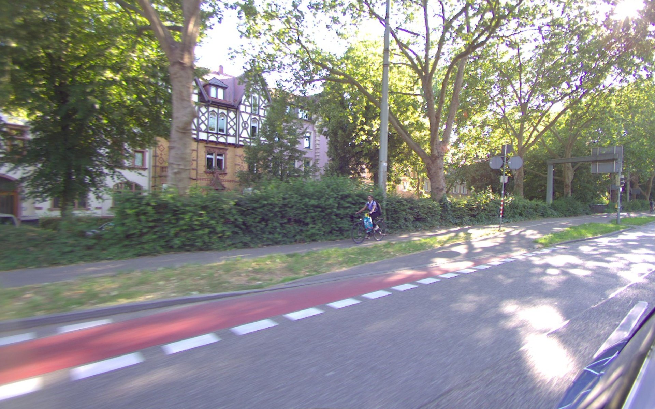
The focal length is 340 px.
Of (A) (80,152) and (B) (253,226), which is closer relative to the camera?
(B) (253,226)

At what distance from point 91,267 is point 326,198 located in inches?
276

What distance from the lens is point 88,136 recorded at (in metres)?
16.6

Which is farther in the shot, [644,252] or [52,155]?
[52,155]

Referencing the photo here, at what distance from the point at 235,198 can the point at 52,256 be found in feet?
14.4

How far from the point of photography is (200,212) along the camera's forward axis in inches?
356

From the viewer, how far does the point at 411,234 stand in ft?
43.4

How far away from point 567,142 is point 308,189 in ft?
105

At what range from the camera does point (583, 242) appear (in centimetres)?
1220

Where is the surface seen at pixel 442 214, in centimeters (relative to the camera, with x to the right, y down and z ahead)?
(593, 69, 1684)

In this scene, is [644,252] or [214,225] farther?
[644,252]

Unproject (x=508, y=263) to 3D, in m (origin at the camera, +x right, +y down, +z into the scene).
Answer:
(4.45, 1.46, 8.14)

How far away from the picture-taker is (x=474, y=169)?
46.8 m

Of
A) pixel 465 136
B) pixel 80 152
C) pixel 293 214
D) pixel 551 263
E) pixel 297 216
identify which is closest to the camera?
pixel 551 263

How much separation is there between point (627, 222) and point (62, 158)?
3224 centimetres

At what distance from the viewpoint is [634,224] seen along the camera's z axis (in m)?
20.0

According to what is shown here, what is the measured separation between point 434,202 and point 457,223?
1.96 metres

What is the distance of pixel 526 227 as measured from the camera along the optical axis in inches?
650

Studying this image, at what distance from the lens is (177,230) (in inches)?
338

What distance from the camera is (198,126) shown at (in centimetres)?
3311

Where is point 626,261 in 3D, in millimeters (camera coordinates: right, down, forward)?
(7595, 1476, 8492)

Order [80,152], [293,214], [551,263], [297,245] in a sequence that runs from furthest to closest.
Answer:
[80,152]
[293,214]
[297,245]
[551,263]

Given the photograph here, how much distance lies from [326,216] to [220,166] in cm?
2651
